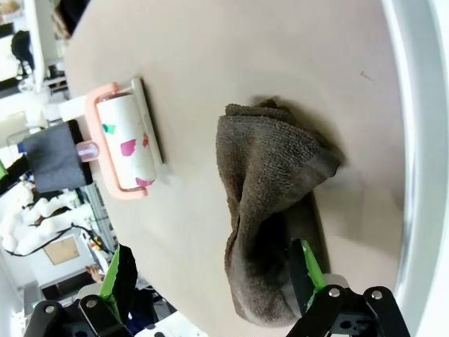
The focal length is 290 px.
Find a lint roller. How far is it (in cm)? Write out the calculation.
Location: (123, 145)
Edge pixels: (101, 87), (131, 198)
Size in the image = √((131 − 101)² + (198 − 87)²) = 115 px
Real size ≈ 13.1 cm
Depth = focal length × real size ÷ size in the image = 290 × 13.1 ÷ 115 = 33.0 cm
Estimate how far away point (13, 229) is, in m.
1.832
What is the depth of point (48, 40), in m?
1.278
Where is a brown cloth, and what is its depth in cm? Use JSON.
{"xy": [273, 161], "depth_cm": 14.9}
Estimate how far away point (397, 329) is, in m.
0.062
